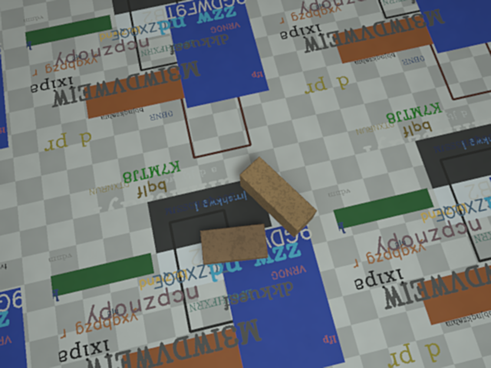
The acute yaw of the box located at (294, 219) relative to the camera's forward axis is 41°.
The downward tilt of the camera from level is 73°.
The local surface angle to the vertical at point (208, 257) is 89°.
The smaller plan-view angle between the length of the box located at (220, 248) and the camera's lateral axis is 6°.
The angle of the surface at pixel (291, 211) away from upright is 90°.
